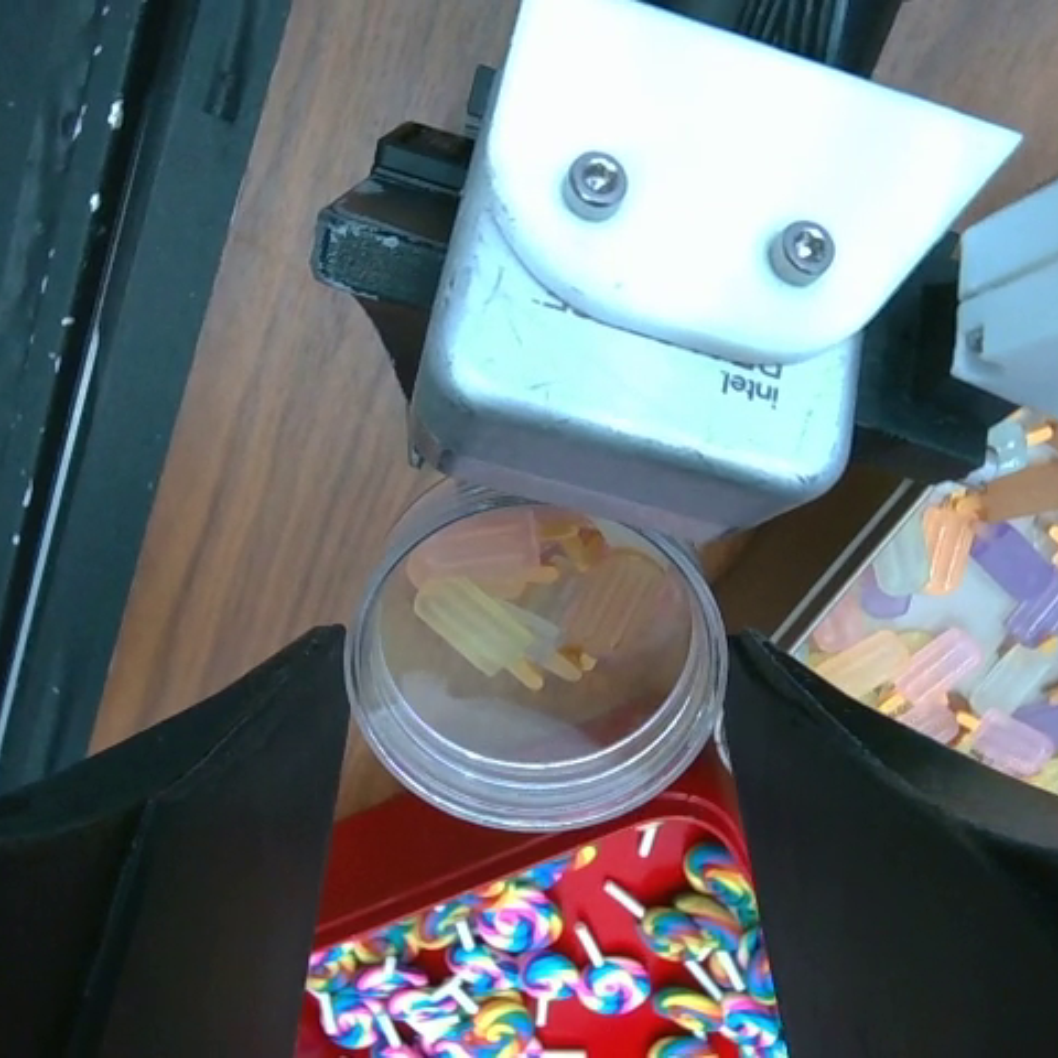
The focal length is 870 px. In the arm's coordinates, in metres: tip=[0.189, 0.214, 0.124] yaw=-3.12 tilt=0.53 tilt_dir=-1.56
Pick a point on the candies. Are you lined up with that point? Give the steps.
Candies: at (494, 600)
Where the gripper would land: (537, 590)
Offset right in the image ≈ -0.009 m
Offset up in the image ≈ -0.002 m
Image right, in the arm's axes = (cos(yaw), sin(yaw)) = (cos(-3.12), sin(-3.12)) = (-1.000, -0.022)
Image up, in the arm's axes = (-sin(yaw), cos(yaw)) = (0.022, -1.000)
Move = offset right × image right + offset up × image up = -0.009 × (-1.000, -0.022) + (-0.002) × (0.022, -1.000) = (0.009, 0.002) m
Target = tip + move = (0.189, 0.214) + (0.009, 0.002) = (0.198, 0.216) m
Distance to move = √(0.009² + 0.002²) = 0.009 m
Lined up (within 0.02 m)? 0.009 < 0.02, so yes
